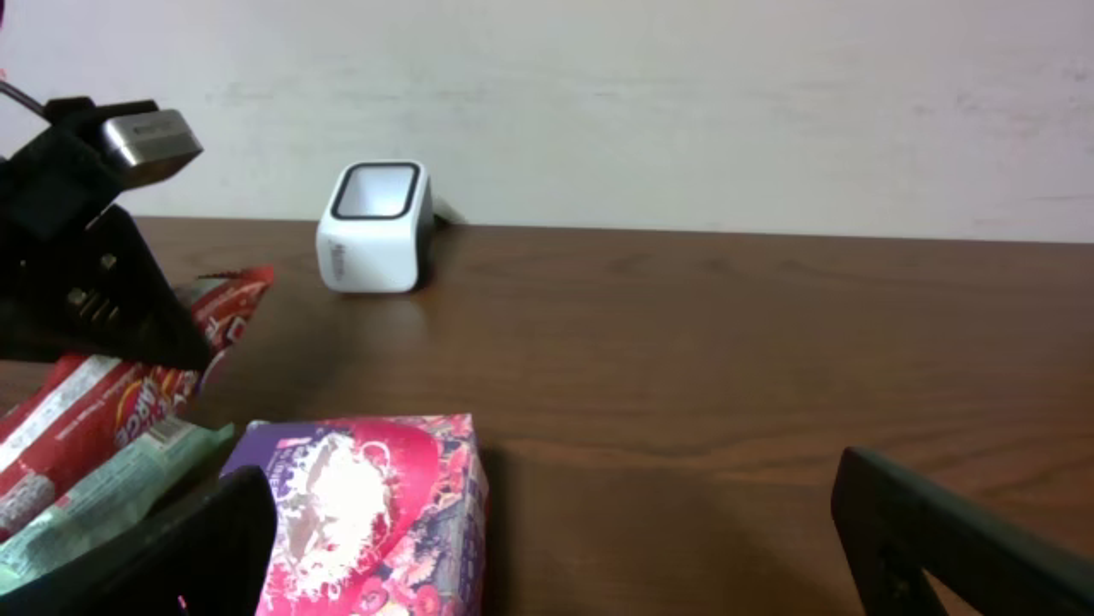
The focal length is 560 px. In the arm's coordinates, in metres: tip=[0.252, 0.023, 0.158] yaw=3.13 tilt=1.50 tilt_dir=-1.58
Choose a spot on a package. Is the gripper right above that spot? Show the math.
Package: pixel (378, 479)
Spot straight below the gripper: below the picture
Offset right in the picture ≈ -0.074 m
Offset up in the picture ≈ 0.108 m
Picture right, in the arm's axes = (cos(yaw), sin(yaw)) = (cos(3.13), sin(3.13)) = (-1.000, 0.012)
Picture up, in the arm's axes = (-sin(yaw), cos(yaw)) = (-0.012, -1.000)
Move = offset right × picture right + offset up × picture up = -0.074 × (-1.000, 0.012) + 0.108 × (-0.012, -1.000) = (0.073, -0.109) m
Goal = tip + move = (0.252, 0.023) + (0.073, -0.109) = (0.325, -0.086) m
Length of the move = √(0.073² + (-0.109)²) = 0.131 m
Lined up (within 0.02 m)? 0.131 ≥ 0.02, so no
